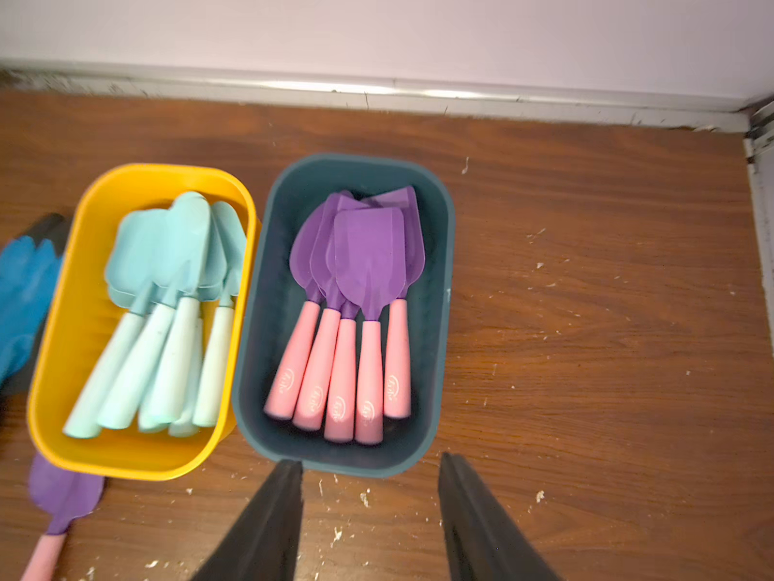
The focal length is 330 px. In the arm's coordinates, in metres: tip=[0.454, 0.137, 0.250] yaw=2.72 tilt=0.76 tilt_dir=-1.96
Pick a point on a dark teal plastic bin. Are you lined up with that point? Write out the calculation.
Dark teal plastic bin: pixel (426, 327)
Going straight down, the gripper lands at: (367, 423)
Error right in the image ≈ 0.056 m
Error up in the image ≈ 0.081 m
Image right, in the arm's axes = (cos(yaw), sin(yaw)) = (cos(2.72), sin(2.72)) = (-0.912, 0.409)
Image up, in the arm's axes = (-sin(yaw), cos(yaw)) = (-0.409, -0.912)
Move = error right × image right + error up × image up = 0.056 × (-0.912, 0.409) + 0.081 × (-0.409, -0.912) = (-0.084, -0.051) m
Target = tip + move = (0.454, 0.137) + (-0.084, -0.051) = (0.370, 0.086) m
Distance to move = √((-0.084)² + (-0.051)²) = 0.098 m
Lined up (within 0.02 m)? 0.098 ≥ 0.02, so no
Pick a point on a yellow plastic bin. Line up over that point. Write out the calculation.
Yellow plastic bin: pixel (77, 327)
Going straight down, the gripper lands at: (367, 423)
Error right in the image ≈ -0.270 m
Error up in the image ≈ 0.076 m
Image right, in the arm's axes = (cos(yaw), sin(yaw)) = (cos(2.72), sin(2.72)) = (-0.912, 0.409)
Image up, in the arm's axes = (-sin(yaw), cos(yaw)) = (-0.409, -0.912)
Move = error right × image right + error up × image up = -0.270 × (-0.912, 0.409) + 0.076 × (-0.409, -0.912) = (0.215, -0.180) m
Target = tip + move = (0.454, 0.137) + (0.215, -0.180) = (0.669, -0.043) m
Distance to move = √(0.215² + (-0.180)²) = 0.280 m
Lined up already (within 0.02 m)? 0.280 ≥ 0.02, so no
